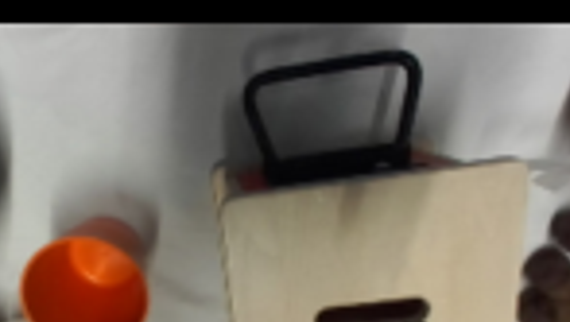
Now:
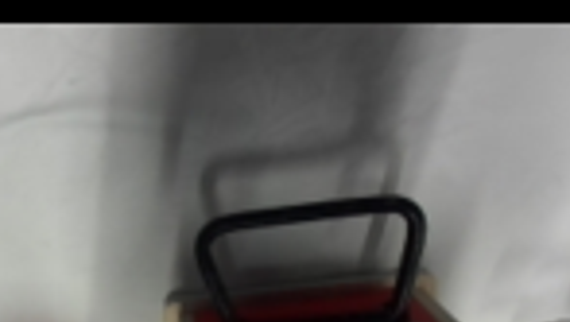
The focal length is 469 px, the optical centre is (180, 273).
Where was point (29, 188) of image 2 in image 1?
[106, 70]
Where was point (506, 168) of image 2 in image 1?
[487, 46]
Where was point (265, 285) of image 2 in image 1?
[294, 154]
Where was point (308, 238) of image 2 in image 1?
[328, 111]
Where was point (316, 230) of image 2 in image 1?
[334, 104]
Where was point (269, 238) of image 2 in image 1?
[297, 112]
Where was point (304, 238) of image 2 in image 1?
[325, 111]
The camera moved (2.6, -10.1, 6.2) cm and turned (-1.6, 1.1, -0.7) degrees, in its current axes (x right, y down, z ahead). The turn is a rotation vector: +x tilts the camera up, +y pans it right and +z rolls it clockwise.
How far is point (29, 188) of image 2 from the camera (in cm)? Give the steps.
Same point in image 1: (106, 70)
Lens distortion: small
With the camera's turn undone = (106, 70) rotated by (1.6, -1.1, 0.7) degrees = (98, 53)
Parallax in y = 53 - 188 = -135 px
Pixels from centre = 53 - 273 = -220 px
Depth = (focal length * move down - pixels from centre * move ahead) / parallax = (469 * (-10.1) - (-220) * 6.2) / (-135) = (-4736.9 - (-1364)) / (-135) = -3372.9 / (-135) = 25.0 cm
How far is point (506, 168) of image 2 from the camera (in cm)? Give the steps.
Same point in image 1: (487, 46)
Lens distortion: small
With the camera's turn undone = (487, 46) rotated by (1.6, -1.1, 0.7) degrees = (481, 36)
Parallax in y = 36 - 168 = -132 px
Pixels from centre = 36 - 273 = -237 px
Depth = (focal length * move down - pixels from centre * move ahead) / parallax = (469 * (-10.1) - (-237) * 6.2) / (-132) = (-4736.9 - (-1469.4)) / (-132) = -3267.5 / (-132) = 24.8 cm
